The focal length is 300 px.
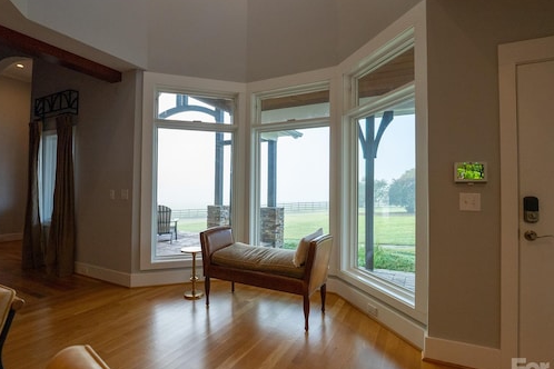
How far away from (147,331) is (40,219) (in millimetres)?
3168

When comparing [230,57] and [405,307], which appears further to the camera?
[230,57]

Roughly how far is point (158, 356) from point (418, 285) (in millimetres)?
2036

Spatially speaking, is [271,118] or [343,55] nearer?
[343,55]

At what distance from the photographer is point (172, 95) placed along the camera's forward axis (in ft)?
13.1

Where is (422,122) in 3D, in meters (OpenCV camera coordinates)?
(1.13, -0.48, 2.36)

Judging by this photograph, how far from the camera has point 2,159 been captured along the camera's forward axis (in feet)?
21.3

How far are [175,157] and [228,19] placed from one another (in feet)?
6.65

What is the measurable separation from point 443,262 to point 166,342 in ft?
7.19

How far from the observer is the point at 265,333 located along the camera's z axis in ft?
8.33

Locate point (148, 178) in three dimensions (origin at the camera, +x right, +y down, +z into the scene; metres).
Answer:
(-1.63, -0.08, 3.77)

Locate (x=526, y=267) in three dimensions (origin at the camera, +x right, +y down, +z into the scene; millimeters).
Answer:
(1624, 540, 1984)

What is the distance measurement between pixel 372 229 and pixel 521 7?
215 cm

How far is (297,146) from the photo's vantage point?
398 centimetres

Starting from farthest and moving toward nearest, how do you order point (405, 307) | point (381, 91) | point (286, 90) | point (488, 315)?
point (286, 90) → point (381, 91) → point (405, 307) → point (488, 315)

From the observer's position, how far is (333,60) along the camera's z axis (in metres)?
3.58

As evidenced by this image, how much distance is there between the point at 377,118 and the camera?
317 centimetres

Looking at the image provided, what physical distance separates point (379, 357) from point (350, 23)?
125 inches

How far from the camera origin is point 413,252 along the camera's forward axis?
2.70 m

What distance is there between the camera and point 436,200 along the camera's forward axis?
221 cm

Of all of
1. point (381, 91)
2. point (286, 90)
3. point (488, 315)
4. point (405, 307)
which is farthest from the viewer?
point (286, 90)

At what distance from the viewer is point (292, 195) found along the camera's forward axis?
401 centimetres

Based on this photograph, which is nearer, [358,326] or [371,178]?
[358,326]
